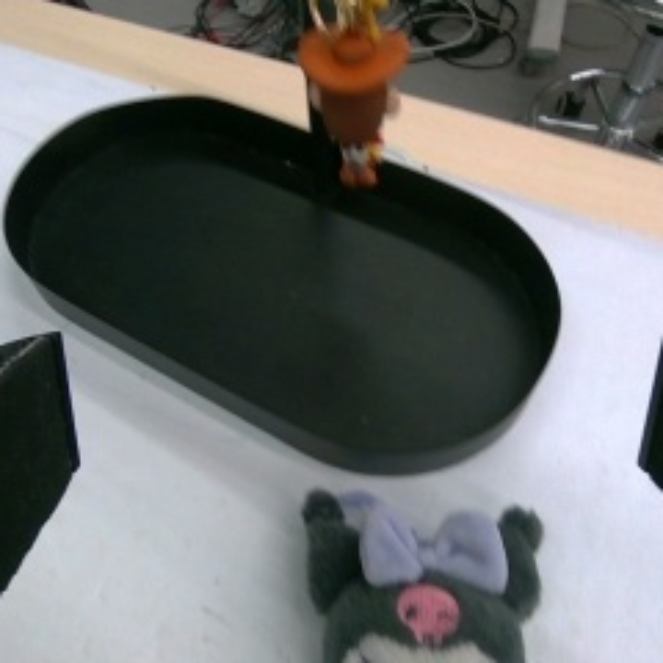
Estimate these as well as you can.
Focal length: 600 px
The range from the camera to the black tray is 0.31 m.
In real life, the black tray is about 0.30 m long.
